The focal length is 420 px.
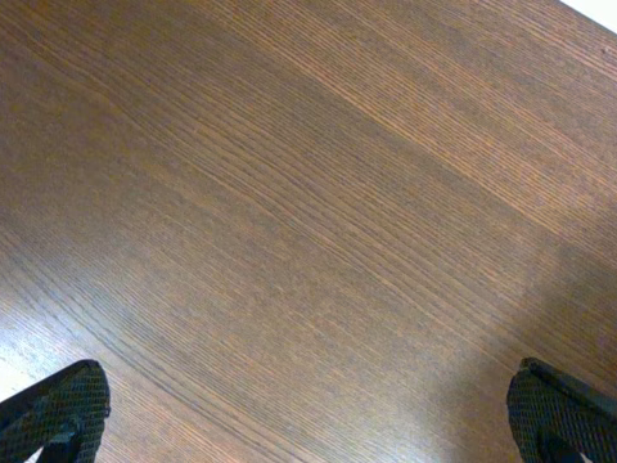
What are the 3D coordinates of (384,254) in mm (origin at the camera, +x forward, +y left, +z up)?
(321, -59, -17)

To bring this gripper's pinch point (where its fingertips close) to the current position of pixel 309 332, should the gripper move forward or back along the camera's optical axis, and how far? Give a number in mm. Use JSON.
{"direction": "forward", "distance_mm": 229}

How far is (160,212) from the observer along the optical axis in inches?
13.19

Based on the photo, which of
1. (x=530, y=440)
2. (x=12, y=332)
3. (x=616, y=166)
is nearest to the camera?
(x=530, y=440)

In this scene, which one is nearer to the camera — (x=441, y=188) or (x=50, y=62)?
(x=441, y=188)

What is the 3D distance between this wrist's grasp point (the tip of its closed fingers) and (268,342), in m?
0.239

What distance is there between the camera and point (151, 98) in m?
0.339

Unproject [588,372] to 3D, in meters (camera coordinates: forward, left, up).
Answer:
(0.308, -0.211, -0.106)

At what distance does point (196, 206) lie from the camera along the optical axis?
13.11 inches

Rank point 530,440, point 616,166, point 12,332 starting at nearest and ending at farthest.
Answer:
point 530,440 → point 616,166 → point 12,332

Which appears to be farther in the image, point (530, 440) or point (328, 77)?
point (328, 77)

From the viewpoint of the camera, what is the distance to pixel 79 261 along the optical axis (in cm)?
33.9

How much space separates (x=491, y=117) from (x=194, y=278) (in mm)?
263

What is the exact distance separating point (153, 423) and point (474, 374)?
25.4 cm

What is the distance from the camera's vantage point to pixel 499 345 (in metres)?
0.313

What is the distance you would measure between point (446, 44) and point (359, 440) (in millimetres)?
315

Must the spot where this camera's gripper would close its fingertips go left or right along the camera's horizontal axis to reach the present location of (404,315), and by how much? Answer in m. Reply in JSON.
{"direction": "right", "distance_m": 0.073}

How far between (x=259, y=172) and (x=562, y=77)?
246 mm

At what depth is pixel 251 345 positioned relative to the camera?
1.072ft

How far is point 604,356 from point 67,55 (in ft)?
1.597

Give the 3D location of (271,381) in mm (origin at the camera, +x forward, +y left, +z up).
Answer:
(325, 29, -117)

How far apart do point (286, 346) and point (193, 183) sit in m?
0.148

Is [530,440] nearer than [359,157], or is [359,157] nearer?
[530,440]

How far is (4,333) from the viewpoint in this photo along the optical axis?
34.2cm

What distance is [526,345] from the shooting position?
312 mm

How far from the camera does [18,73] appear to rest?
0.347 metres

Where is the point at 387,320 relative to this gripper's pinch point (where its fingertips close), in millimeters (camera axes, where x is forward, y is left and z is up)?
(225, -60, -35)
